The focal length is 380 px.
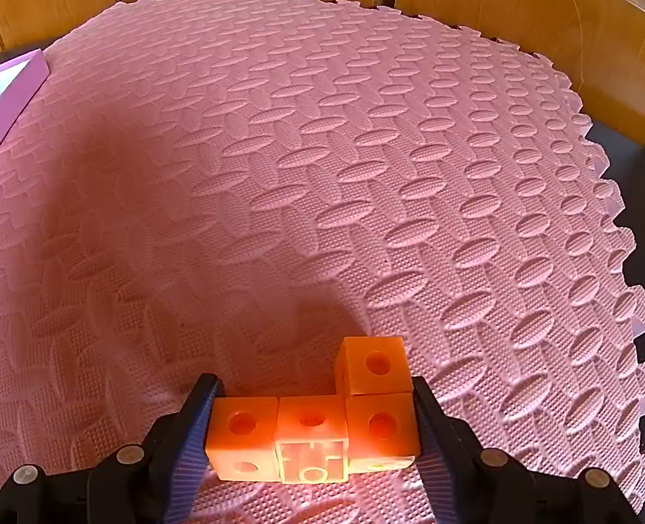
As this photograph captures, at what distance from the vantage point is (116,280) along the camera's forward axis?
144mm

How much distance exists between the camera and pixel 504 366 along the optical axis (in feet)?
0.435

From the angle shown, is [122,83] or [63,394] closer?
[63,394]

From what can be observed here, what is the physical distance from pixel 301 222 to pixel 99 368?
0.345 ft

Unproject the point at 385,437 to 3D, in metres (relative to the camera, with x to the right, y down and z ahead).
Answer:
(0.018, 0.048, 0.094)

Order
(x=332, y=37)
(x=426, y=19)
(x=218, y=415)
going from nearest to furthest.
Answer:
(x=218, y=415) → (x=332, y=37) → (x=426, y=19)

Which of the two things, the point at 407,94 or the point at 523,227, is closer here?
the point at 523,227

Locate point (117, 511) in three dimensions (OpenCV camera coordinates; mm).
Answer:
(-40, 48, 53)

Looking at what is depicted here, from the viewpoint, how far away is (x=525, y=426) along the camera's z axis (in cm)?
11.9

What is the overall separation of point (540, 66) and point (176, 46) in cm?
35.7

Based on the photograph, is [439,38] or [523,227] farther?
[439,38]

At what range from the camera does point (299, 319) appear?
0.460 ft

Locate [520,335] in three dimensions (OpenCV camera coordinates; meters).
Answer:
(0.084, 0.030, 0.141)

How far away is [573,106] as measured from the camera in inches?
10.55

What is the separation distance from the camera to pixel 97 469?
0.208 ft

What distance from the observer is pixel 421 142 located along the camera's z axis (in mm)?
206

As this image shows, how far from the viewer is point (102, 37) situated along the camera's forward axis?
0.989 feet

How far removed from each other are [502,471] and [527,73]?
1.159 ft

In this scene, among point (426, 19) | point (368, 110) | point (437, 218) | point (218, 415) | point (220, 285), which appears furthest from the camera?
point (426, 19)

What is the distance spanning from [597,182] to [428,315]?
182 millimetres

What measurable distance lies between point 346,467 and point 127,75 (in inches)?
11.91

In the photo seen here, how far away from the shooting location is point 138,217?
0.164m

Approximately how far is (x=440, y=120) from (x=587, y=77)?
0.952 ft
